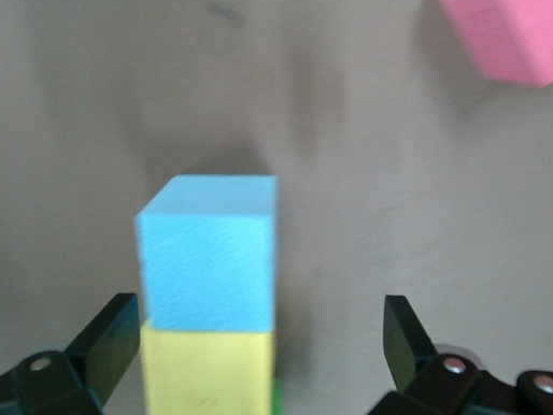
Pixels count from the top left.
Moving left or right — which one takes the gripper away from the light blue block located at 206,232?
right
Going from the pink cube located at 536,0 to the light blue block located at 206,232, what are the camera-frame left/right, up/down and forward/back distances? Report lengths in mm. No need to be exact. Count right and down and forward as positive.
[-129, 92, 20]
